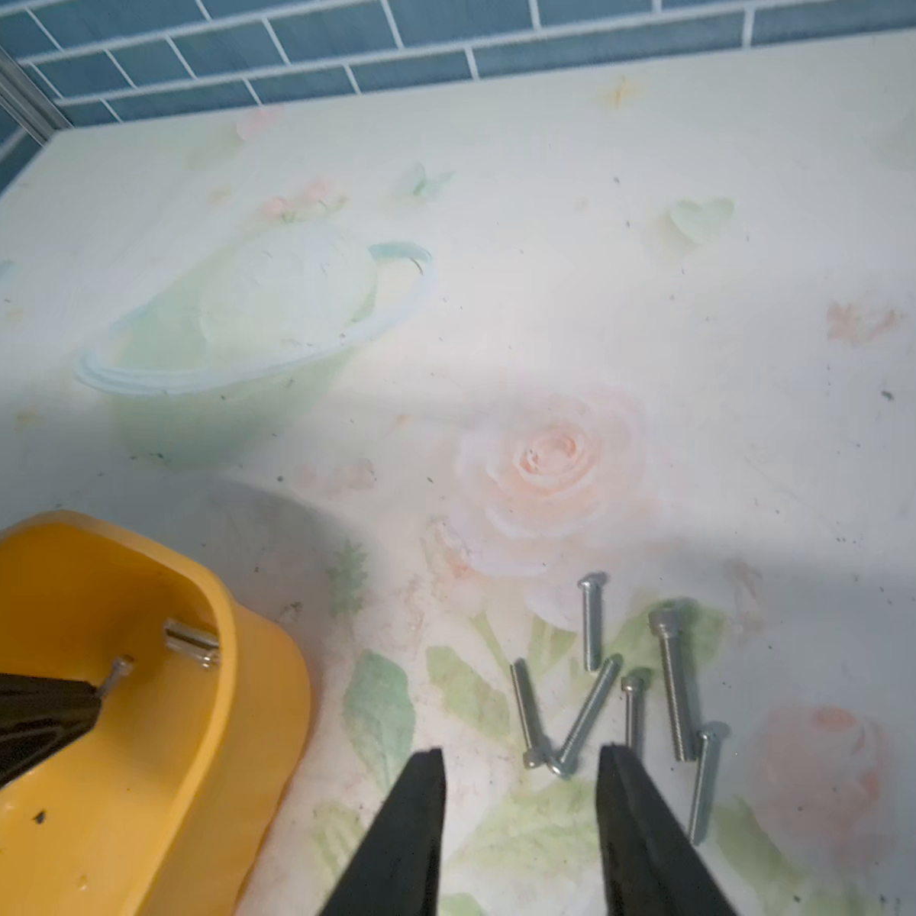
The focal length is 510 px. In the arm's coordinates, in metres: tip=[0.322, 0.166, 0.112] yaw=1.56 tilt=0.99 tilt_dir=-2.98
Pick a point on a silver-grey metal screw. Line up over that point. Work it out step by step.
Silver-grey metal screw: pixel (562, 765)
Where the gripper would land: (585, 776)
Error right in the picture ≈ -0.008 m
Error up in the picture ≈ 0.004 m
Picture right, in the arm's axes = (cos(yaw), sin(yaw)) = (cos(1.56), sin(1.56)) = (0.011, 1.000)
Picture up, in the arm's axes = (-sin(yaw), cos(yaw)) = (-1.000, 0.011)
Move = error right × picture right + error up × picture up = -0.008 × (0.011, 1.000) + 0.004 × (-1.000, 0.011) = (-0.004, -0.008) m
New position = tip + move = (0.322, 0.166) + (-0.004, -0.008) = (0.318, 0.158) m
Distance to move = √((-0.004)² + (-0.008)²) = 0.009 m
Already lined up (within 0.02 m)? 0.009 < 0.02, so yes
